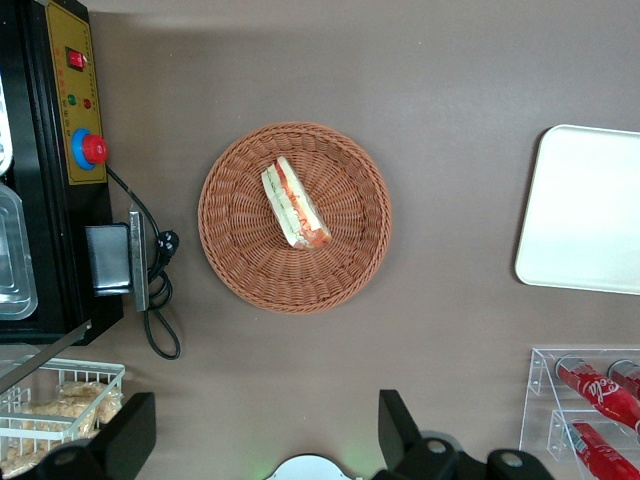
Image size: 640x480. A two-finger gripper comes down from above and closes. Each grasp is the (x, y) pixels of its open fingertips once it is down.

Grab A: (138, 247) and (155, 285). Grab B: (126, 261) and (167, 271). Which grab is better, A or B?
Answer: B

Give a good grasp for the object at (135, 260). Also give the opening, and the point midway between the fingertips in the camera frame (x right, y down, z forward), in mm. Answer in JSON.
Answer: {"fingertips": [[125, 259], [167, 255]], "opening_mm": 65, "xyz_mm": [-271, 20, 594]}

